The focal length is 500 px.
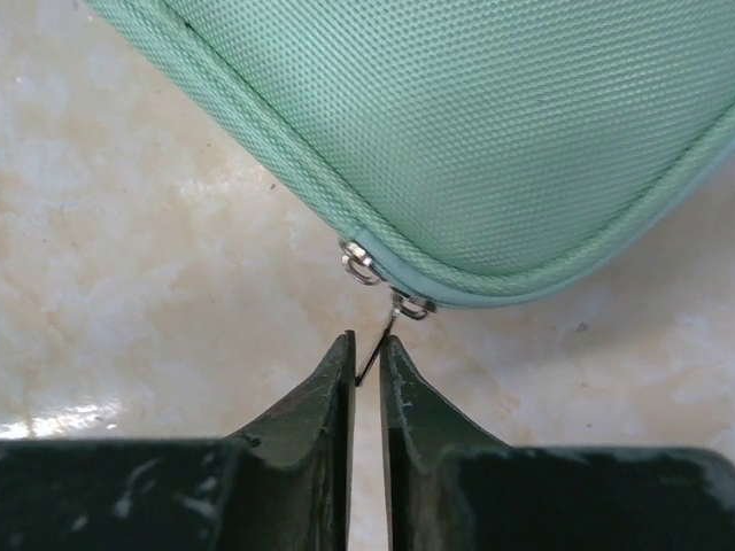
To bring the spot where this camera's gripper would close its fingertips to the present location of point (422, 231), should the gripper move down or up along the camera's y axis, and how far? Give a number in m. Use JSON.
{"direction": "up", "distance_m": 0.032}

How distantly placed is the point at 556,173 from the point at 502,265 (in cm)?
2.5

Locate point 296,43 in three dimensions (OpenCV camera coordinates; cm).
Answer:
(-1.4, -4.7, 10.0)

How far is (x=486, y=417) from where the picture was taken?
0.726ft

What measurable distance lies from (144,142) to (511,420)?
20.4 cm

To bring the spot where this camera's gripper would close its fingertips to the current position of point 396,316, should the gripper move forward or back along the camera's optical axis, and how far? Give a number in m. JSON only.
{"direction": "forward", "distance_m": 0.069}

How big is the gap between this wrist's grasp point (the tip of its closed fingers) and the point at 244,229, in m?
0.099

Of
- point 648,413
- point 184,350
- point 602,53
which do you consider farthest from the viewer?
point 184,350

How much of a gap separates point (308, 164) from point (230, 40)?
0.030 m

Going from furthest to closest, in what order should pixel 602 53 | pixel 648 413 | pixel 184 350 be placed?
pixel 184 350, pixel 648 413, pixel 602 53

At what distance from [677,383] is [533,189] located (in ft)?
0.499

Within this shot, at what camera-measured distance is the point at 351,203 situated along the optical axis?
0.113 meters

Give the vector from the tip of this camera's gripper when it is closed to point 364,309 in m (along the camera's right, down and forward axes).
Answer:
(-0.002, -0.007, 0.071)

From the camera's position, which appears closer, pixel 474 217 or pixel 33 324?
pixel 474 217

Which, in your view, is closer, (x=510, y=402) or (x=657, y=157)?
(x=657, y=157)

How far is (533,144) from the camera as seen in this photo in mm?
104

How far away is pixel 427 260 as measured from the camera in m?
0.117

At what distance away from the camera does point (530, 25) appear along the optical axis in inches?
3.74

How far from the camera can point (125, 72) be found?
0.214 m

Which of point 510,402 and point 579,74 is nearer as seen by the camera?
point 579,74

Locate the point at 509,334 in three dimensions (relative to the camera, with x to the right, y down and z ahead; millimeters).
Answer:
(61, 26, 213)

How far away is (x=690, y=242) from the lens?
0.196m

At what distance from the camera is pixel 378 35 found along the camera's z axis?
0.097 meters

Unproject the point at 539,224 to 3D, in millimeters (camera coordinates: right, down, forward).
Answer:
(40, -12, 114)

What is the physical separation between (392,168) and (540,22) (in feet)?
0.133

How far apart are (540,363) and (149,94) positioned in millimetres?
205

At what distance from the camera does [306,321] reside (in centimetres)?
22.4
